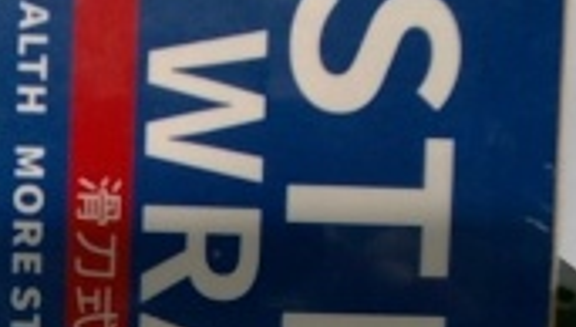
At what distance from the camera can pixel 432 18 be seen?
0.189 feet

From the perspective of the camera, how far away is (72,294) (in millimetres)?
54

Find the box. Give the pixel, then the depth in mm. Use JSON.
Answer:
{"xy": [274, 116], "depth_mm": 56}

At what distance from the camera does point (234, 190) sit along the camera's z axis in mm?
55

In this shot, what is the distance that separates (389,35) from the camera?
0.188 ft

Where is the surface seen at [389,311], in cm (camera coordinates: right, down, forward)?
(0.7, 1.1, 5.8)

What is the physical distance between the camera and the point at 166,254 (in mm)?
55

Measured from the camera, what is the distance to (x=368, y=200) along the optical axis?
57 millimetres

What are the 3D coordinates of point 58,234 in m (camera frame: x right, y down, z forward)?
(-0.017, 0.005, 0.053)

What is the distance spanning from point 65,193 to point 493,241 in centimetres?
3.2

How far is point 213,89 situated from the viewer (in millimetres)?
55

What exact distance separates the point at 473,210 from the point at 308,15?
1.9cm

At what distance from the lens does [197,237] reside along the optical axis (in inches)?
2.17
